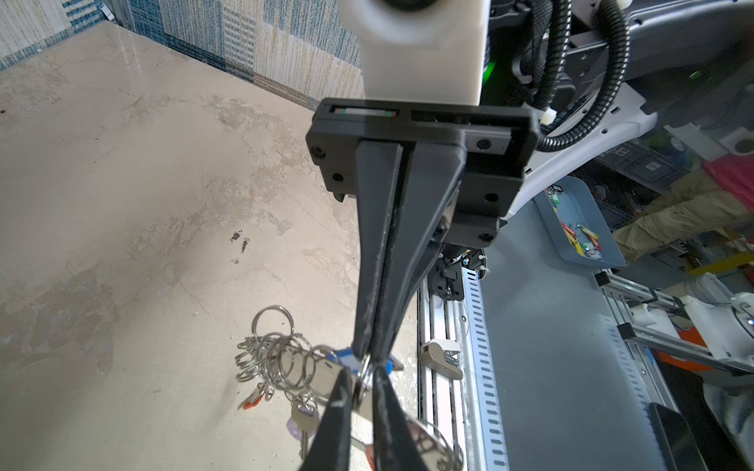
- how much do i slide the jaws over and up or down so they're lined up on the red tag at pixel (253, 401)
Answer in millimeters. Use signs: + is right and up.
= (-122, -216)
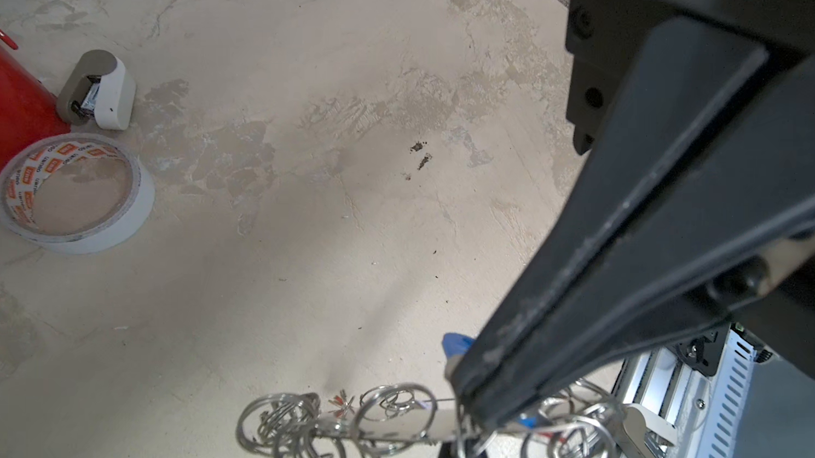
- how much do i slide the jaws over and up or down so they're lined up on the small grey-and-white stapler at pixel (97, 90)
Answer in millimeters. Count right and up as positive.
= (-315, 53)
